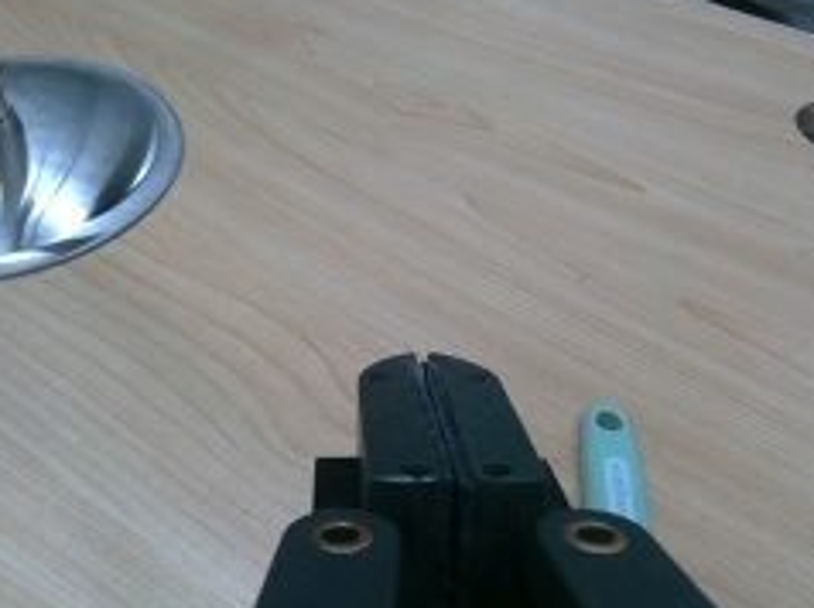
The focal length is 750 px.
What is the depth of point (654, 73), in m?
0.364
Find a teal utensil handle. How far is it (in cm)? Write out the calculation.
Position in the image: (613, 479)
Endpoints: (583, 464), (641, 464)
Size in pixels = 641 - 583 = 58 px
Actual size ≈ 1.6 cm
Distance from the camera = focal length · actual size / size in pixels = 750 · 1.6 / 58 = 20.7 cm
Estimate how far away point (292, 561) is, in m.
0.067
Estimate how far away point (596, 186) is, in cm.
30.6
